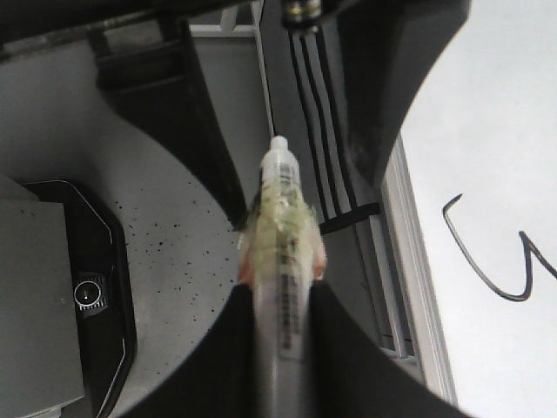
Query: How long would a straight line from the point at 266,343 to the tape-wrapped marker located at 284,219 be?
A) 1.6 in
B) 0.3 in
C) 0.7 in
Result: A
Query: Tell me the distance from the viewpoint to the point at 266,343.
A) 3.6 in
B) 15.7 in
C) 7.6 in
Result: A
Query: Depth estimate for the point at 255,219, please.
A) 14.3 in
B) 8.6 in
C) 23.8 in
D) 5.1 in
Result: D
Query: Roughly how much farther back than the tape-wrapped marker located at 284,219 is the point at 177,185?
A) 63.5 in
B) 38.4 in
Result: B
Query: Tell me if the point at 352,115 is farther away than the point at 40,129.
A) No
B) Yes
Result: A
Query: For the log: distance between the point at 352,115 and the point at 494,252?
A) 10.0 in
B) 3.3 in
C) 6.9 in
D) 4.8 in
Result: C
